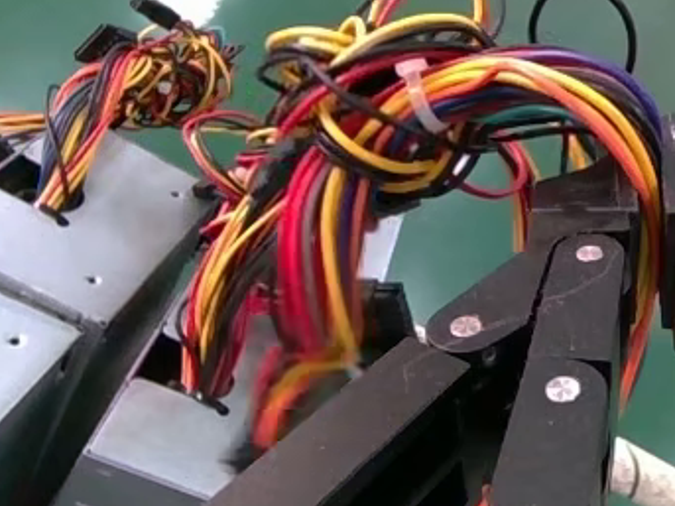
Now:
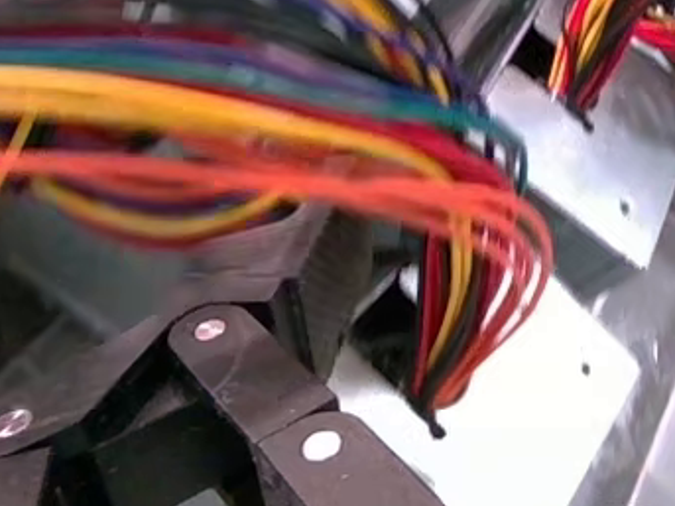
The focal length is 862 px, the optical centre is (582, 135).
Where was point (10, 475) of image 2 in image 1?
on the gripper
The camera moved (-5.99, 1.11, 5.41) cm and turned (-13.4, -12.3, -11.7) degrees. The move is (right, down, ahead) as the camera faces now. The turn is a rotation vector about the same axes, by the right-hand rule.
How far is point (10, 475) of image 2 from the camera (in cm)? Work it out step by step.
In image 1: it moves with the camera, so can't triangulate
Depth by eye ~ 7.9 cm
